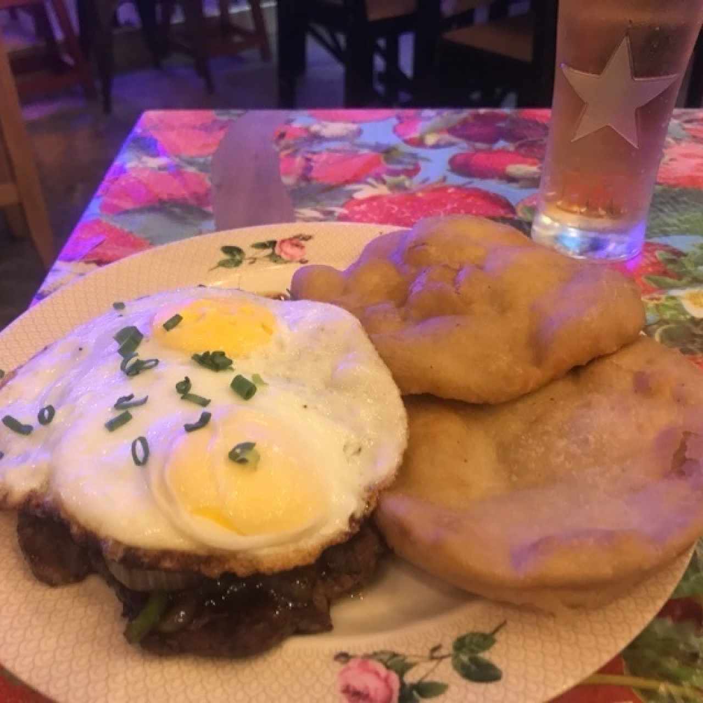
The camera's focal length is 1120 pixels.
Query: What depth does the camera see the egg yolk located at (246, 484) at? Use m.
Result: It's about 0.337m away.
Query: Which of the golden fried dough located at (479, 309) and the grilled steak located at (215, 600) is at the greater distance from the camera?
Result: The golden fried dough sits farther back.
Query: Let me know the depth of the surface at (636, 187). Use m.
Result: About 0.478m from the camera.
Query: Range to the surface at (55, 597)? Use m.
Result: 0.341m, roughly.
